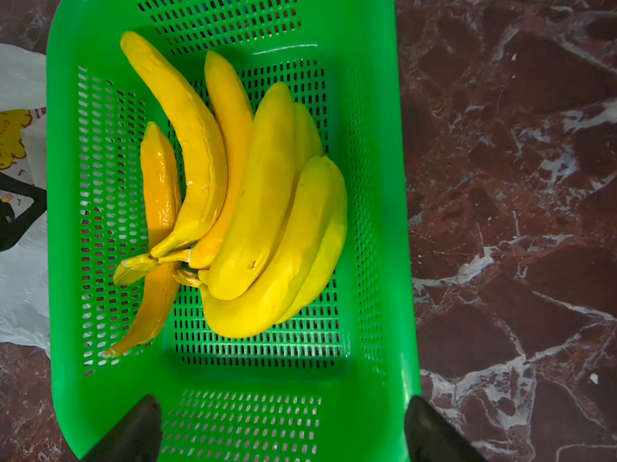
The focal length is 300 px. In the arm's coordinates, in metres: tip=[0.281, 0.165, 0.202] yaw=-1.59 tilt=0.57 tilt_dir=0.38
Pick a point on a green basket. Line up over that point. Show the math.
Green basket: pixel (284, 406)
Where the gripper would land: (330, 307)
Gap right in the picture ≈ -0.037 m
Gap up in the picture ≈ -0.077 m
Picture right, in the arm's axes = (cos(yaw), sin(yaw)) = (cos(-1.59), sin(-1.59)) = (-0.019, -1.000)
Picture up, in the arm's axes = (-sin(yaw), cos(yaw)) = (1.000, -0.019)
Move = gap right × picture right + gap up × picture up = -0.037 × (-0.019, -1.000) + (-0.077) × (1.000, -0.019) = (-0.076, 0.038) m
Target = tip + move = (0.281, 0.165) + (-0.076, 0.038) = (0.205, 0.203) m
Length of the move = √((-0.076)² + 0.038²) = 0.085 m
Lined up already (within 0.02 m)? 0.085 ≥ 0.02, so no
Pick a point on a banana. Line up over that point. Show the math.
Banana: pixel (242, 317)
Where the gripper would land: (330, 307)
Gap right in the picture ≈ -0.054 m
Gap up in the picture ≈ 0.003 m
Picture right, in the arm's axes = (cos(yaw), sin(yaw)) = (cos(-1.59), sin(-1.59)) = (-0.019, -1.000)
Picture up, in the arm's axes = (-sin(yaw), cos(yaw)) = (1.000, -0.019)
Move = gap right × picture right + gap up × picture up = -0.054 × (-0.019, -1.000) + 0.003 × (1.000, -0.019) = (0.004, 0.054) m
Target = tip + move = (0.281, 0.165) + (0.004, 0.054) = (0.285, 0.219) m
Length of the move = √(0.004² + 0.054²) = 0.054 m
Lined up already (within 0.02 m)? 0.054 ≥ 0.02, so no
